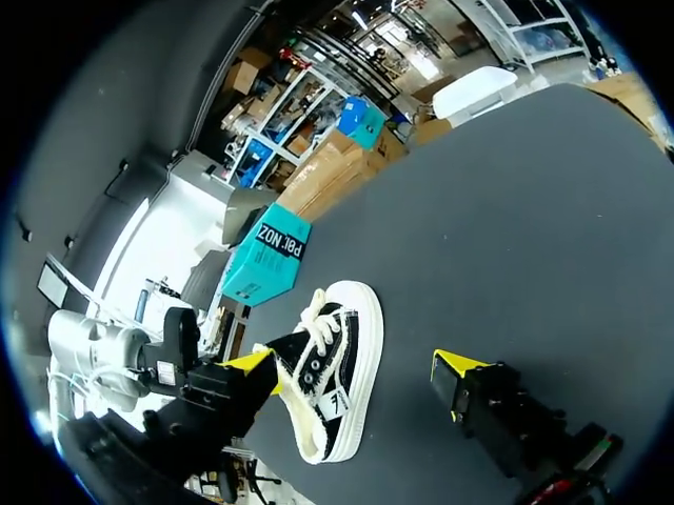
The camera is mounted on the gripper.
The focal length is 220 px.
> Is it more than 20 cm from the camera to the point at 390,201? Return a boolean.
True
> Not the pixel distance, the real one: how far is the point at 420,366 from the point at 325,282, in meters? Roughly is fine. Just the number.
0.28
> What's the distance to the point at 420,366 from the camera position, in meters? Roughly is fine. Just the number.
0.21
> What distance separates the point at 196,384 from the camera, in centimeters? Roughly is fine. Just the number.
6
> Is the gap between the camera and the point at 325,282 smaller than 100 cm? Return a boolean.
True
